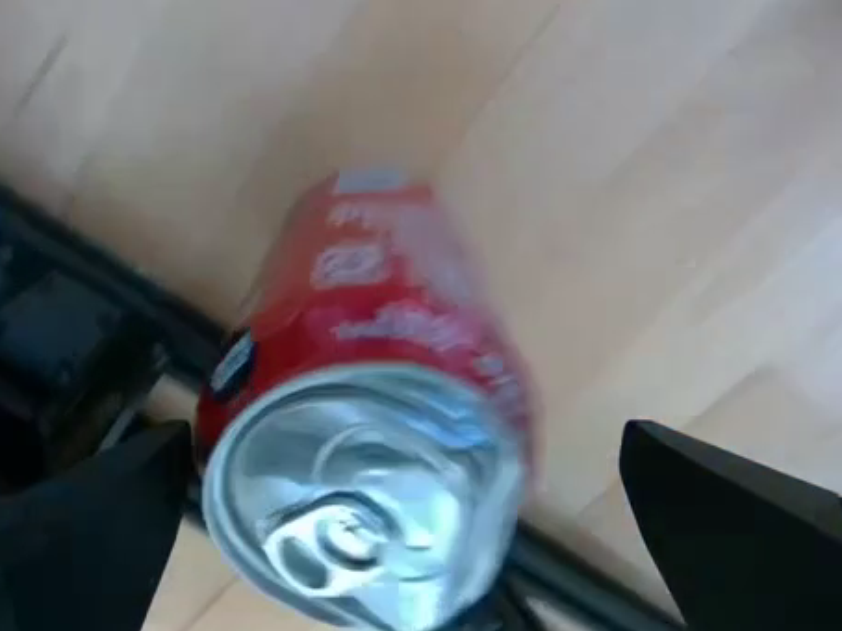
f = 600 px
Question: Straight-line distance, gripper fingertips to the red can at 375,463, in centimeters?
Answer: About 2.0 centimeters.

